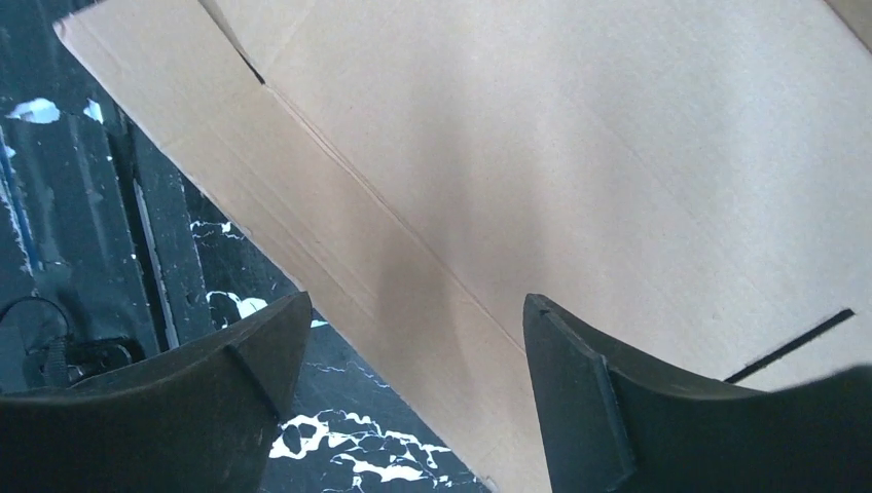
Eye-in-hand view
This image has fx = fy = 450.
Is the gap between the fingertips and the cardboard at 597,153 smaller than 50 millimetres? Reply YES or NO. NO
